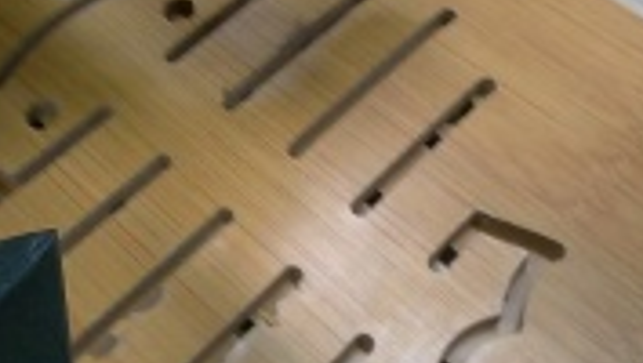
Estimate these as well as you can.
Prompt: Estimate the camera's range to the spot at pixel x=553, y=208. [m] Tell me briefly.
Response: Depth: 0.123 m.

Prompt: Checking: how far is the spot at pixel x=572, y=230 from the spot at pixel x=539, y=172, in m? Tell me briefly.
Response: It's about 0.011 m.

Prompt: what depth is the spot at pixel x=539, y=172 at
[m] Tell me briefly.
Response: About 0.126 m from the camera.

